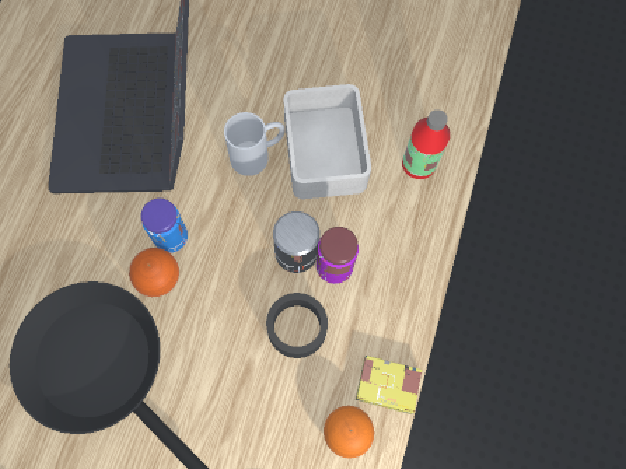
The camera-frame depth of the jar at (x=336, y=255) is 102 centimeters.
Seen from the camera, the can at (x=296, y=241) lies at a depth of 105 centimeters.
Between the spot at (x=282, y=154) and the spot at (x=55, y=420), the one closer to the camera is the spot at (x=55, y=420).
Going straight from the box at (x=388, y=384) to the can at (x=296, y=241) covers 27 centimeters.
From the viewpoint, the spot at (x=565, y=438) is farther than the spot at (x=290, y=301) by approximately 69 centimeters.
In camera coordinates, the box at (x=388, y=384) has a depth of 106 centimeters.
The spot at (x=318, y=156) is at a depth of 121 centimeters.
